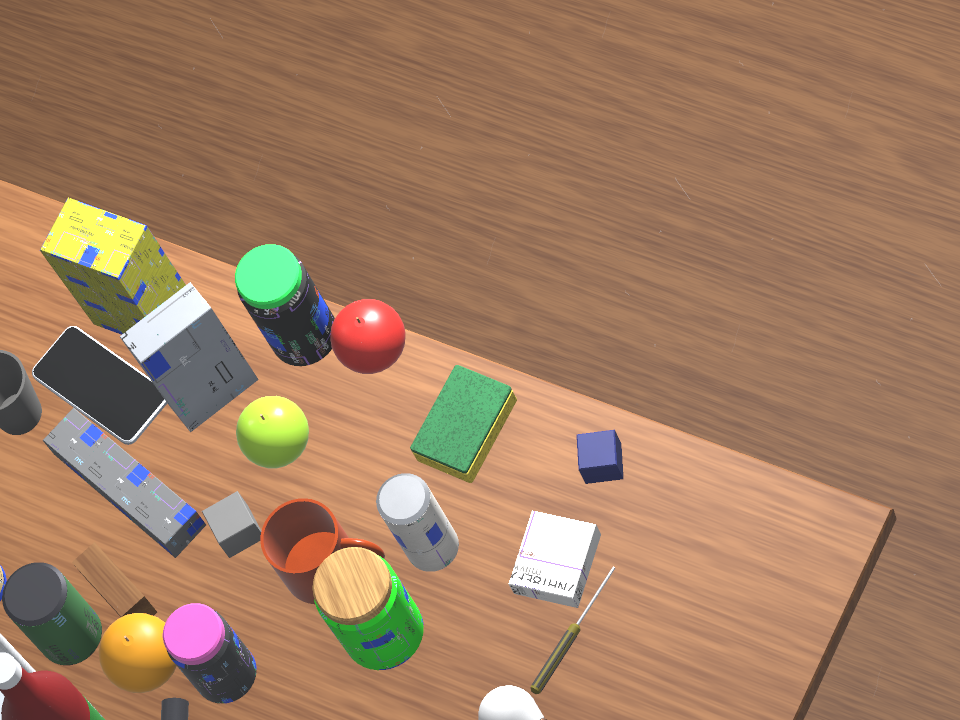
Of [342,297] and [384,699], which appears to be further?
[342,297]

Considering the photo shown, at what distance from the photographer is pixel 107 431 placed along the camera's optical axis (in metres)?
4.048

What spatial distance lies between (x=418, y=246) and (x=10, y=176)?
0.579 m

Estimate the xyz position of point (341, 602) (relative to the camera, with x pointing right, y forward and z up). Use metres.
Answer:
(-0.131, 3.768, -0.229)

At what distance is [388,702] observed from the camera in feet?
12.685

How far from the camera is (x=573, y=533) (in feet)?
12.682

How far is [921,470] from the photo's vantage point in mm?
4829

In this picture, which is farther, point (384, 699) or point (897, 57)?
point (897, 57)

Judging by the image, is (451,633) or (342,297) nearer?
(451,633)

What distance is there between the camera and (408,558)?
390.3 centimetres

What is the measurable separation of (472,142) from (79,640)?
1.406m

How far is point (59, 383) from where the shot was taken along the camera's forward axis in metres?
4.079

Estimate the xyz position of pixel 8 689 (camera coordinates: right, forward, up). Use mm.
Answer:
(-432, 3647, -302)

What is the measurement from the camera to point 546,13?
5203 millimetres

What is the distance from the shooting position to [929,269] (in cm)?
493.5

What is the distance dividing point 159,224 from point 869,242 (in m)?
0.934

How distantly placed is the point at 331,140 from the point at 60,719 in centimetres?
162.0
